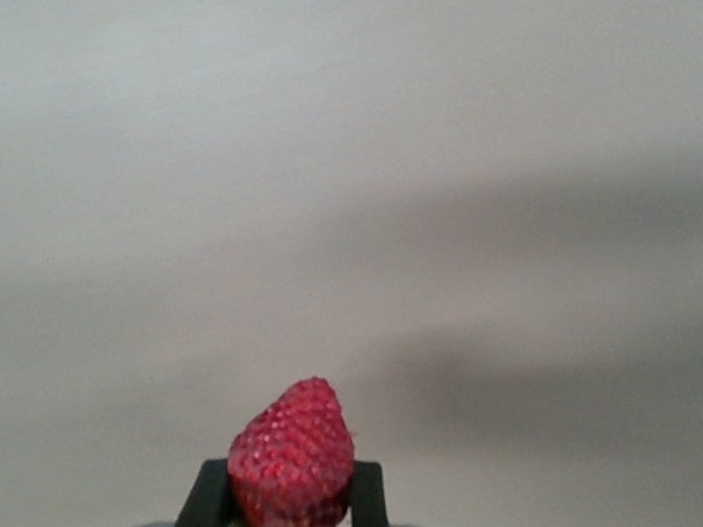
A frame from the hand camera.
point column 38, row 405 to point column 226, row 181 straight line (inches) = 4.9
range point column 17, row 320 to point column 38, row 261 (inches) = 1.1
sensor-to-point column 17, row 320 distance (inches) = 9.8
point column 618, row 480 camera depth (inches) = 9.4
